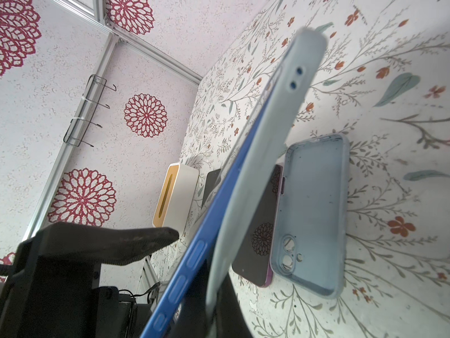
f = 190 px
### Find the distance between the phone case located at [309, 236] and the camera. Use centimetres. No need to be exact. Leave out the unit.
20

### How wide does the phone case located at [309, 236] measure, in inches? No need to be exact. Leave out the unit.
3

